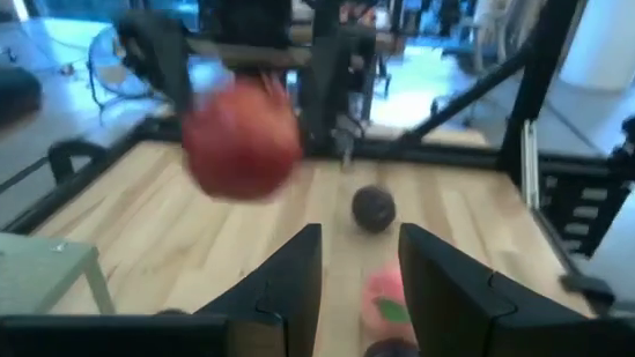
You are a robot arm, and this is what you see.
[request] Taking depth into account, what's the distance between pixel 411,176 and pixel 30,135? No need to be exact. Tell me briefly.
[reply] Close to 3230 mm.
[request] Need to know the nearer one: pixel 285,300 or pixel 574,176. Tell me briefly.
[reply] Pixel 285,300, by the look of it.
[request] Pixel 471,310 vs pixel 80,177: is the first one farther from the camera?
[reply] No
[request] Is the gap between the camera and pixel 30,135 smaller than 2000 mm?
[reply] No
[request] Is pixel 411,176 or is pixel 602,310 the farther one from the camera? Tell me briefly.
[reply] Looks like pixel 411,176.
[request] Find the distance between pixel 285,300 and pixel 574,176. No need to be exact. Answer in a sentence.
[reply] That's roughly 823 mm.
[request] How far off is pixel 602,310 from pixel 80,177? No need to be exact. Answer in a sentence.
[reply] It's about 787 mm.
